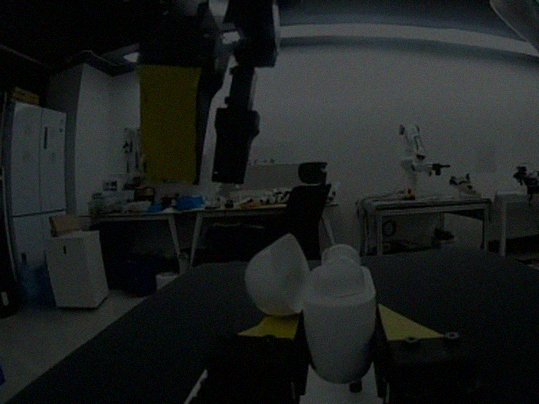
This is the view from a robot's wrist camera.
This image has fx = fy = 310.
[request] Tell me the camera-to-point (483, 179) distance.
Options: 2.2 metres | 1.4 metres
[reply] 2.2 metres
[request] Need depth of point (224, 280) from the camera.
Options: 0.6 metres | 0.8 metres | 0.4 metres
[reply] 0.6 metres
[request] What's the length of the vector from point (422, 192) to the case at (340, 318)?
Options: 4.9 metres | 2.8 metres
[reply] 2.8 metres
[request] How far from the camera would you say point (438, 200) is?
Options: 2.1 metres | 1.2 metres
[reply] 2.1 metres
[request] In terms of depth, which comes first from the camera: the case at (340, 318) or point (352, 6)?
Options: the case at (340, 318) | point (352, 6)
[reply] the case at (340, 318)
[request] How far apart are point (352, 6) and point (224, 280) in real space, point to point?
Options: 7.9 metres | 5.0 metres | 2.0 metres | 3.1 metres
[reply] 3.1 metres
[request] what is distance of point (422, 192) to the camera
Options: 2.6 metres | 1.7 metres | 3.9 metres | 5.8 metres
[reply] 2.6 metres
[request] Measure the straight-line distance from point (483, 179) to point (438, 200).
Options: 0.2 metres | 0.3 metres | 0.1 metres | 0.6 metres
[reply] 0.6 metres
